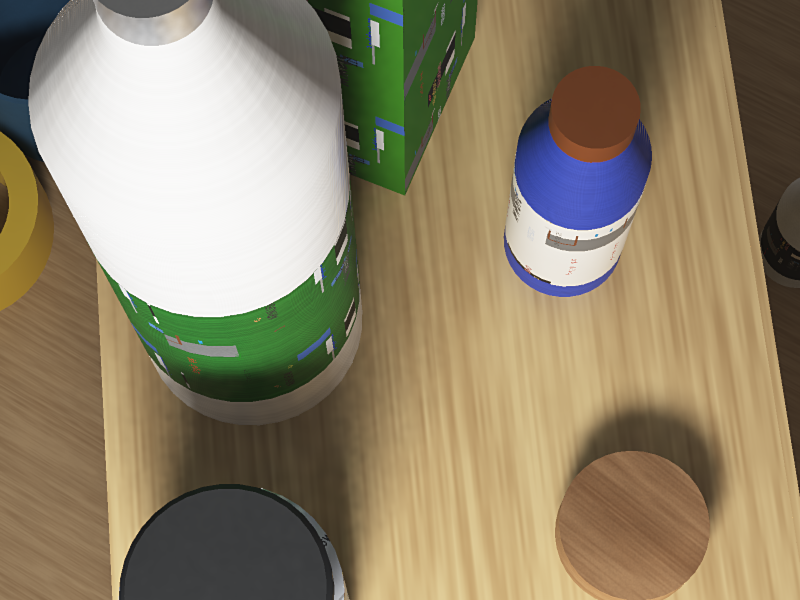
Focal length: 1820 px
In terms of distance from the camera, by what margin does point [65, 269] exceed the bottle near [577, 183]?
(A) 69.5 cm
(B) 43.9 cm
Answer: B
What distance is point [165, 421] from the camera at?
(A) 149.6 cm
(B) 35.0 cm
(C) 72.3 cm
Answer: C
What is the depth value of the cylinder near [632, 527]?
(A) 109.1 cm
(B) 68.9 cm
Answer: B
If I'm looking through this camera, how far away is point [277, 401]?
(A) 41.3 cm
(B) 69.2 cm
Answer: B
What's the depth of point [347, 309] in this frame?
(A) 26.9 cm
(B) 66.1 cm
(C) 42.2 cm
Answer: B
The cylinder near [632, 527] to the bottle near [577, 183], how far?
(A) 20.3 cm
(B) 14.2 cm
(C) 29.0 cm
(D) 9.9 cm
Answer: B
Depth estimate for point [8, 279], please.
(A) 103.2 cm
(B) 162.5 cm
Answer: A
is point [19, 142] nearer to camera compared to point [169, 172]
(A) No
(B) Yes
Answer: A
